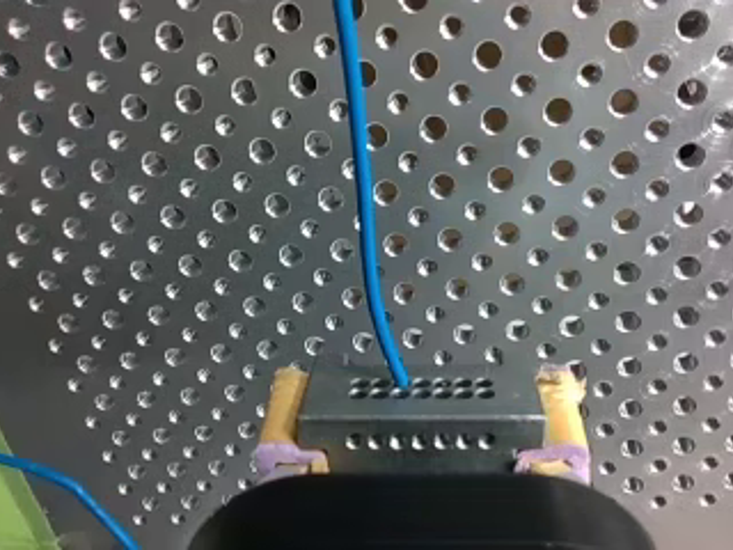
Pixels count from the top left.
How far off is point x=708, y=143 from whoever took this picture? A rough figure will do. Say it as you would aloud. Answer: Two hundred eighteen millimetres.
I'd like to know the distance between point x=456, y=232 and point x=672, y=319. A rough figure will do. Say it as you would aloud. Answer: Eighty-five millimetres.
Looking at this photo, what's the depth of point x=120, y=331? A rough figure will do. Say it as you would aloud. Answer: Two hundred ninety millimetres.
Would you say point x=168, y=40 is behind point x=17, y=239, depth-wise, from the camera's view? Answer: No.
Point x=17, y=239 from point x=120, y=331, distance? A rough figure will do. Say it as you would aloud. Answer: Fifty-one millimetres.
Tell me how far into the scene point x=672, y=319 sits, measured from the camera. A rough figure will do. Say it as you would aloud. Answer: Two hundred forty-six millimetres.
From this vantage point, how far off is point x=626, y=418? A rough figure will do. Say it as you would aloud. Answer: Two hundred sixty-nine millimetres.
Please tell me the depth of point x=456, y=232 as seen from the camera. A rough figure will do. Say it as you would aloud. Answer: Two hundred forty-nine millimetres.
